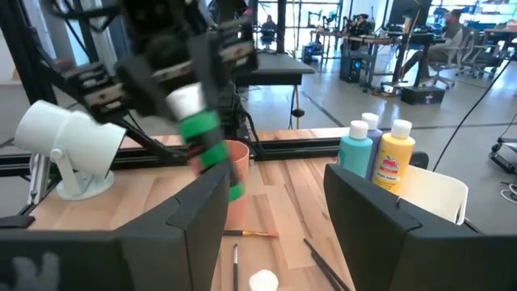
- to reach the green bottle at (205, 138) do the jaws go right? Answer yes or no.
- No.
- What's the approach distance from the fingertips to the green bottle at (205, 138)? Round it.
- About 4 inches.
